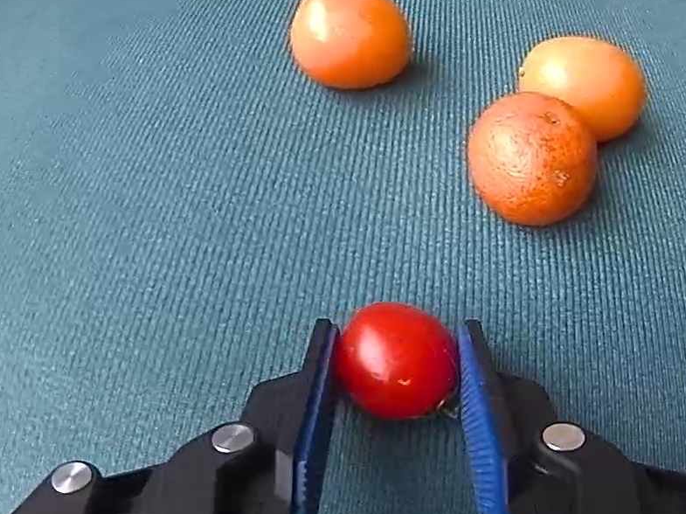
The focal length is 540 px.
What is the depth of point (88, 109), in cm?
17.6
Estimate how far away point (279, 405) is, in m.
0.086
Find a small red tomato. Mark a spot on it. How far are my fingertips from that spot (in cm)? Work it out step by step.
Where the fingertips would meet: pixel (392, 345), depth ≈ 13.1 cm
Small red tomato: pixel (397, 357), depth ≈ 10.8 cm
Ahead = object depth - fingertip depth = 10.8 - 13.1 = -2.3 cm
Right of the fingertips ≈ 0.1 cm
Down from the fingertips ≈ -0.3 cm
Straight-line distance = sqrt(ahead^2 + right^2 + down^2) = sqrt((-2.3)^2 + 0.1^2 + (-0.3)^2) = 2.3 cm
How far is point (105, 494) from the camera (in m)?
0.063
